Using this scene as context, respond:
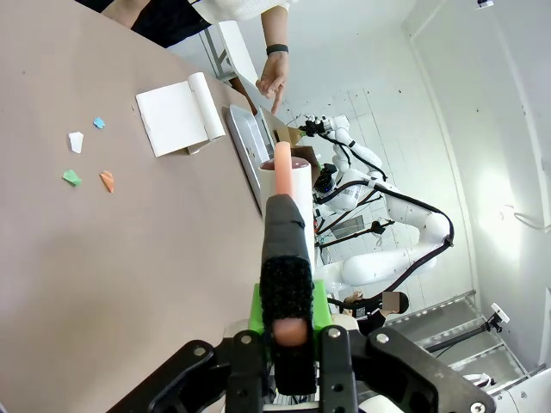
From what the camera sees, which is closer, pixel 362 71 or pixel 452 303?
pixel 362 71

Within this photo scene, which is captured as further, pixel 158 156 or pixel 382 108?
pixel 382 108

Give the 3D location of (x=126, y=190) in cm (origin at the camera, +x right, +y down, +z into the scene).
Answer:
(-18.7, -3.9, 34.0)

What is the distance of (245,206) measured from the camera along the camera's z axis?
0.776m

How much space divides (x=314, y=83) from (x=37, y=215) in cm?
398.6

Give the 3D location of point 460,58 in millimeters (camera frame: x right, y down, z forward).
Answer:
(1735, -1594, 2384)

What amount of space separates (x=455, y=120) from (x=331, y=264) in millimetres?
2895

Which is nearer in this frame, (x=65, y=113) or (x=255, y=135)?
(x=65, y=113)

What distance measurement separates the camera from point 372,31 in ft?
10.741

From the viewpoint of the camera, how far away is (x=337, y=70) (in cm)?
359.5

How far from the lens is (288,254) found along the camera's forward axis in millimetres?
110

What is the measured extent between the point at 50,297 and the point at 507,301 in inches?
156.23

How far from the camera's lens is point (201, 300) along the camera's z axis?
43.4cm

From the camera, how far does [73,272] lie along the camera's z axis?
0.758ft

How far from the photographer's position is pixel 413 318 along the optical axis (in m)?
4.081

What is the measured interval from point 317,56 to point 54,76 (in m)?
3.935

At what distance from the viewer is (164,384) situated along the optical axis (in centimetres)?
8.0

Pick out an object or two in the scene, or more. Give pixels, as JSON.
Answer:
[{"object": "lint roller", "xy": [293, 184]}]
